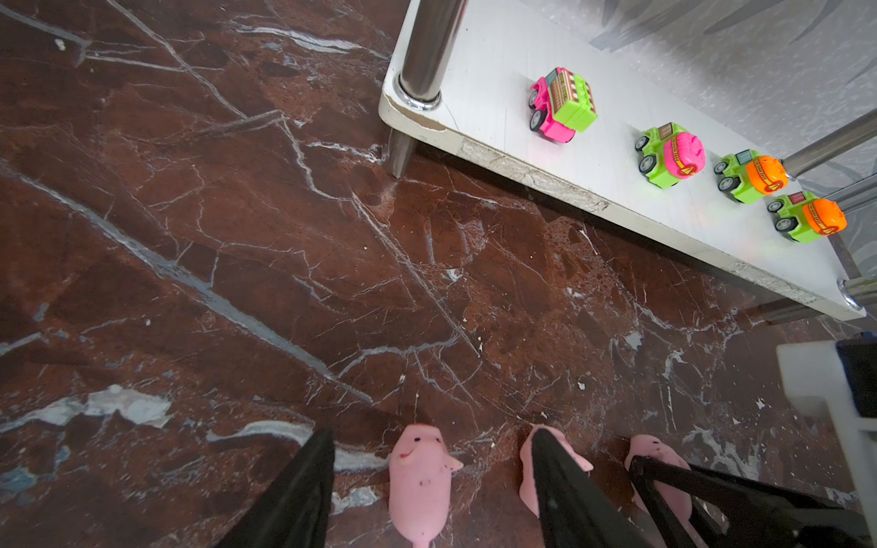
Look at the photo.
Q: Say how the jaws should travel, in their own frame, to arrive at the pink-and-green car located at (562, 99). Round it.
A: The gripper should go 8cm to the right, 9cm up and 16cm forward.
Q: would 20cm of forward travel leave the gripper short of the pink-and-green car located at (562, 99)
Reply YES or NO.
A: NO
